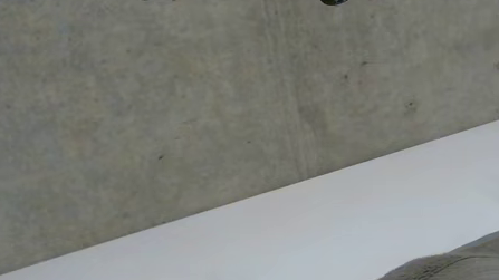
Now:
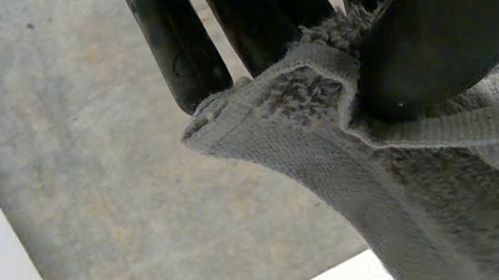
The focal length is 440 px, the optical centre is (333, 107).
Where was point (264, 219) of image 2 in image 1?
[99, 162]
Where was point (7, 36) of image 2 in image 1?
out of view
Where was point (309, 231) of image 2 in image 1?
[147, 183]
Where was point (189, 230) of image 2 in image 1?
[13, 159]
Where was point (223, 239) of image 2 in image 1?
[51, 175]
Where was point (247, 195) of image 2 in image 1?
[84, 135]
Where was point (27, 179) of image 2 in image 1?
out of view
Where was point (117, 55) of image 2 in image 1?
out of view
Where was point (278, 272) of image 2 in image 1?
[107, 219]
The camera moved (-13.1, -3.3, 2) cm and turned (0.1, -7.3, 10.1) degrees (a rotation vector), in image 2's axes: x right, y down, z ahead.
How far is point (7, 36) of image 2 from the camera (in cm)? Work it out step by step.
Same point in image 1: out of view, so can't triangulate
Depth by eye ≈ 52.4 cm
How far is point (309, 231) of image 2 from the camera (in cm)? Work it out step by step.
Same point in image 1: (147, 183)
Lens distortion: small
Corrected for the turn = (147, 183) rotated by (-0.1, 7.3, -10.1) degrees = (225, 206)
Disparity in x = 225 - 309 = -84 px
Pixels from centre = 225 - 333 = -108 px
Depth = (focal length * move right - pixels from centre * move ahead) / disparity = (440 * (-13.1) - (-108) * 2) / (-84) = (-5764 - (-216)) / (-84) = -5548 / (-84) = 66.0 cm
